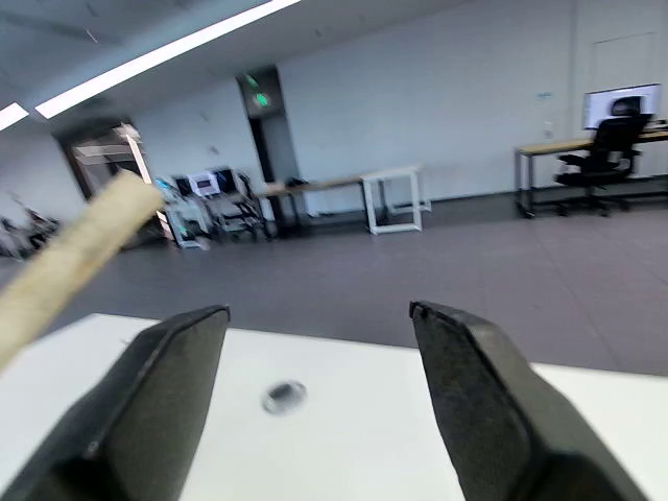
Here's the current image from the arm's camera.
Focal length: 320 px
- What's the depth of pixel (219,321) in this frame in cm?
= 9.4
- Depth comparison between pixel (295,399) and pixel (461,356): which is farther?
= pixel (295,399)
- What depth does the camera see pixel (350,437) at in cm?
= 27.7
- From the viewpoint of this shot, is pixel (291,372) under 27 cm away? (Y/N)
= N
